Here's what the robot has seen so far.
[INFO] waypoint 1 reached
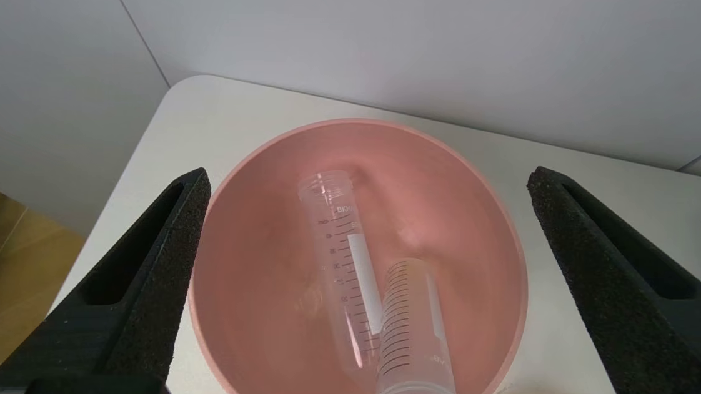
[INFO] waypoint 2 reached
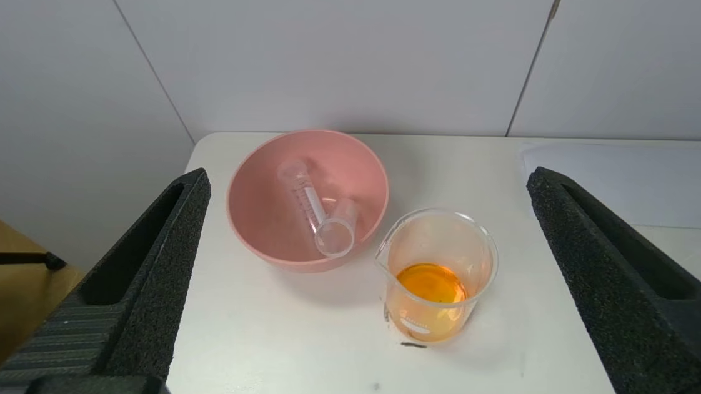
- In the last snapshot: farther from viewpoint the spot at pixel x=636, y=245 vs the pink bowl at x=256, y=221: The pink bowl at x=256, y=221.
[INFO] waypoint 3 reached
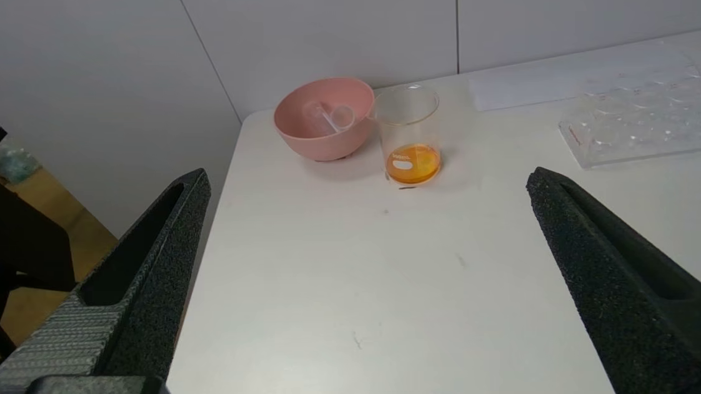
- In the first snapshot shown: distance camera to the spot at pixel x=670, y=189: 0.285 m.
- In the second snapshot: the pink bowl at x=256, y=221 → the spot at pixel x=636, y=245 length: 0.352 m.
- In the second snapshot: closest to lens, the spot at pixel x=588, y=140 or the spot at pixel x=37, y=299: The spot at pixel x=588, y=140.
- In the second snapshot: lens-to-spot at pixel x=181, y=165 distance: 0.575 m.
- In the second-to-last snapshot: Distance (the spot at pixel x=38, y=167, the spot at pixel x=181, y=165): 0.215 m.
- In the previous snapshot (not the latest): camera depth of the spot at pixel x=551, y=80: 0.419 m.
